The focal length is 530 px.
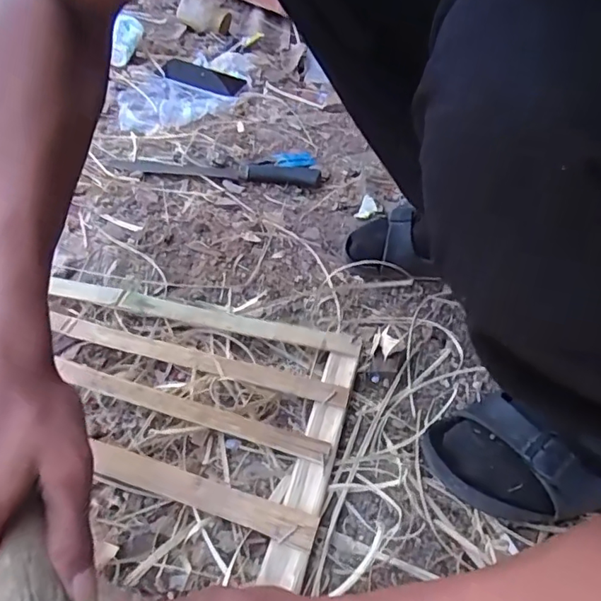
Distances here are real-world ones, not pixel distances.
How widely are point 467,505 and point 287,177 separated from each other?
52.4 centimetres

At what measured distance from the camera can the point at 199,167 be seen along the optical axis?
2.521 feet

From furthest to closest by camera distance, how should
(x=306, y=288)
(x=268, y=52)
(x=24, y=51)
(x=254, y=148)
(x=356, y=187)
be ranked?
(x=268, y=52) > (x=254, y=148) > (x=356, y=187) > (x=306, y=288) > (x=24, y=51)

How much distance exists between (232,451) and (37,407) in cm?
20.2

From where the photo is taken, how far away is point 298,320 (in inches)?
21.95

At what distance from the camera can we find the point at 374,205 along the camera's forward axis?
71.4 cm

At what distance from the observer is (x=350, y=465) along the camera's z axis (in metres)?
0.426

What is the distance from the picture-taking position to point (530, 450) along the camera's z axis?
405 mm

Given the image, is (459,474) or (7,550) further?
(459,474)

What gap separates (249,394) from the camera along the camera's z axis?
1.505 ft

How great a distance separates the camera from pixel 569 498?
0.388m

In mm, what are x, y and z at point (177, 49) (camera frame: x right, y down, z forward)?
(-250, -509, 1078)

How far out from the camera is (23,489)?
241mm

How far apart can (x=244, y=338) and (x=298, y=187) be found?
0.319m

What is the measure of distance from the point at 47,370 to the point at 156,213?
0.434 metres

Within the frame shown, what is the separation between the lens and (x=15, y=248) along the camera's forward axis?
27.2cm

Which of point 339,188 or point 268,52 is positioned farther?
point 268,52

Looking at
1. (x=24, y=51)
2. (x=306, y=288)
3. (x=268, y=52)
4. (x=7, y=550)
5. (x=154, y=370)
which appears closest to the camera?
(x=7, y=550)

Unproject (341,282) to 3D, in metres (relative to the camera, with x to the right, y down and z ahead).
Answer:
(0.047, -0.020, 0.599)

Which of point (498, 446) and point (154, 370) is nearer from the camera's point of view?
point (498, 446)

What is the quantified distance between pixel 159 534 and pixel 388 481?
0.580ft

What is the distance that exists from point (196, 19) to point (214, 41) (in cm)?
5.5

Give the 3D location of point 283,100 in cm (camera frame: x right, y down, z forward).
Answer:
(-3.1, -37.3, 98.9)
